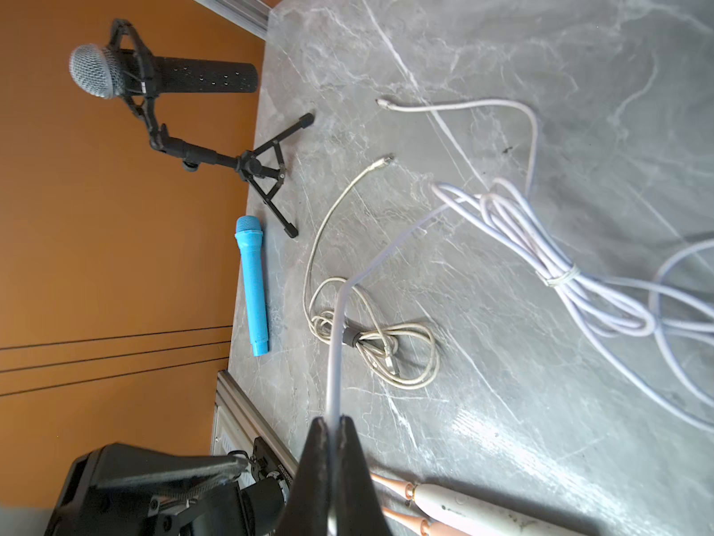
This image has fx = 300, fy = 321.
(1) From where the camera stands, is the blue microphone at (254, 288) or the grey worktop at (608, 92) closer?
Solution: the grey worktop
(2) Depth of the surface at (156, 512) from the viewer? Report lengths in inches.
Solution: 7.2in
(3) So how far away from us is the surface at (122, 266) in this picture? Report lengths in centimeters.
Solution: 52.0cm
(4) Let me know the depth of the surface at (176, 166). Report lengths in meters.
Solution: 0.554m
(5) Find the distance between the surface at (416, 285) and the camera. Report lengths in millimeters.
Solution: 319mm
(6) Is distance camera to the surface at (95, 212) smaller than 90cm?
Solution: yes
